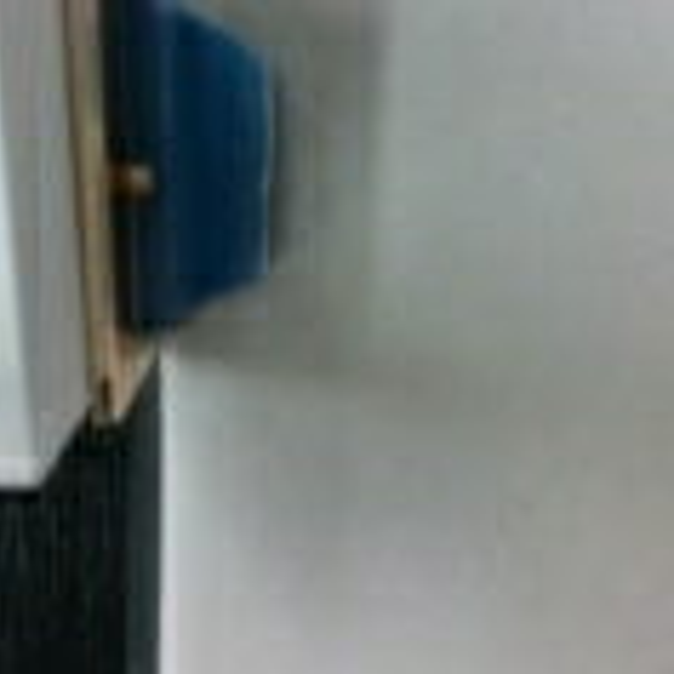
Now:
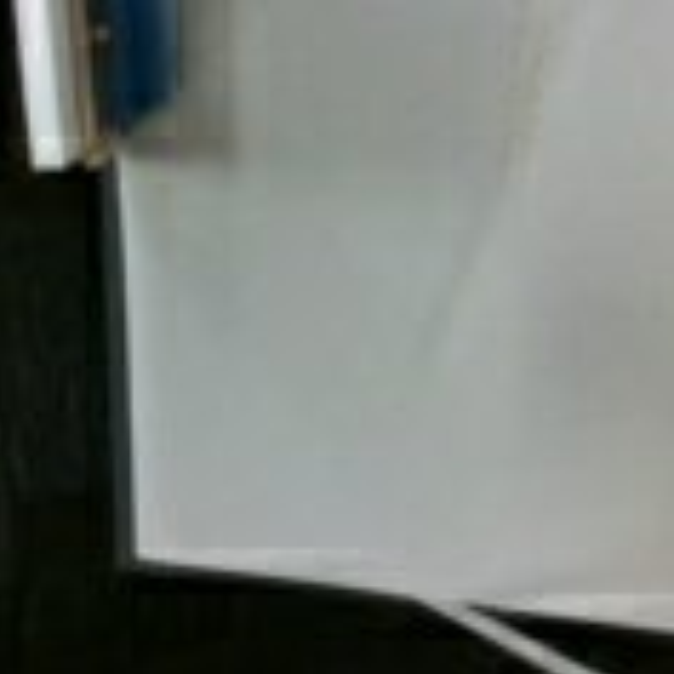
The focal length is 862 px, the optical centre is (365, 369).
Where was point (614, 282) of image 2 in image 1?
out of view
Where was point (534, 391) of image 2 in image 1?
out of view
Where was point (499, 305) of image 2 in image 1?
out of view
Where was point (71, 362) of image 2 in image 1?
[84, 555]
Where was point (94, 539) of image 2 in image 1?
out of view
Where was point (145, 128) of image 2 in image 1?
[206, 303]
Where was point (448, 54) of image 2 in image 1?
out of view
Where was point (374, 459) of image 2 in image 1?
out of view
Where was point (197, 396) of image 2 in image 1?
out of view
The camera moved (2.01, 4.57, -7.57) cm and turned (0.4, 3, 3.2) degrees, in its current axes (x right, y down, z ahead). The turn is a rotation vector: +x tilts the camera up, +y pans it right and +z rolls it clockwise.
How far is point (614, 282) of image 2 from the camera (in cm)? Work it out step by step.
In image 1: out of view, so can't triangulate
Depth: about 18.4 cm
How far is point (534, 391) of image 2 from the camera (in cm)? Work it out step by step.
In image 1: out of view, so can't triangulate
Depth: about 19.3 cm
